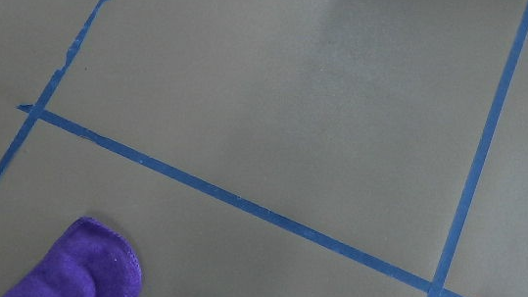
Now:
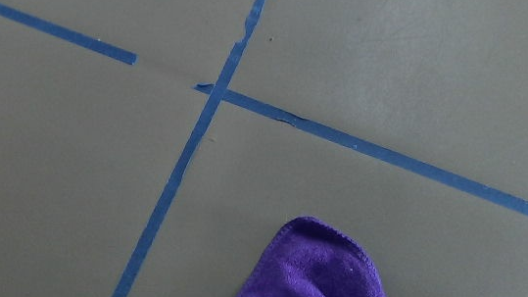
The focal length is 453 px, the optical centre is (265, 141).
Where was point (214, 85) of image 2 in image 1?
[33, 106]
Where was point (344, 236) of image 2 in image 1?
[115, 234]
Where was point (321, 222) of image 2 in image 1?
[96, 222]
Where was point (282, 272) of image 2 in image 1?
[60, 260]
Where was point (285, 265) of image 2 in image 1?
[64, 254]
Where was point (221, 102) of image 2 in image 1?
[38, 120]
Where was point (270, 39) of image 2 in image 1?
[86, 68]
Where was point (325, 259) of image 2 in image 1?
[98, 251]
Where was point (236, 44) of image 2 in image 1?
[57, 71]
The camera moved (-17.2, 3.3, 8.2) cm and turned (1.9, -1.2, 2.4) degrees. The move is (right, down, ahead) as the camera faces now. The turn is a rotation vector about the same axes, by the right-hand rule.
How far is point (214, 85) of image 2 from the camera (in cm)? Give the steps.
Same point in image 1: (33, 106)
Lens distortion: small
Without the rotation = (33, 106) rotated by (-1.9, 1.2, -2.4) degrees = (44, 131)
Shift in x = 44 - 214 = -170 px
Pixels from centre = 44 - 265 = -221 px
Depth = (focal length * move right - pixels from centre * move ahead) / shift = (453 * (-17.2) - (-221) * 8.2) / (-170) = (-7791.6 - (-1812.2)) / (-170) = -5979.4 / (-170) = 35.2 cm
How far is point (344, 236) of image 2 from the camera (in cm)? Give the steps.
Same point in image 1: (115, 234)
Lens distortion: small
Without the rotation = (115, 234) rotated by (-1.9, 1.2, -2.4) degrees = (129, 255)
Shift in x = 129 - 344 = -215 px
Pixels from centre = 129 - 265 = -136 px
Depth = (focal length * move right - pixels from centre * move ahead) / shift = (453 * (-17.2) - (-136) * 8.2) / (-215) = (-7791.6 - (-1115.2)) / (-215) = -6676.4 / (-215) = 31.1 cm
